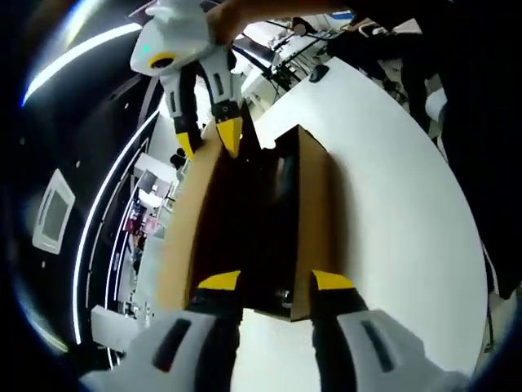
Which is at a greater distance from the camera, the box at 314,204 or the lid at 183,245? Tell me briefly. My answer is the box.
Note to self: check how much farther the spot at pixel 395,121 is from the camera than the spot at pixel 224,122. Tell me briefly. Approximately 5.6 cm.
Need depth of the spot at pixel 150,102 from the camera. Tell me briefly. I'd estimate 329.7 cm.
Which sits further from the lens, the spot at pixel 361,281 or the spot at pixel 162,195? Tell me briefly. The more distant is the spot at pixel 162,195.
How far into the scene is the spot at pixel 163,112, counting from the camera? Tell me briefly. The spot at pixel 163,112 sits about 402.5 cm away.
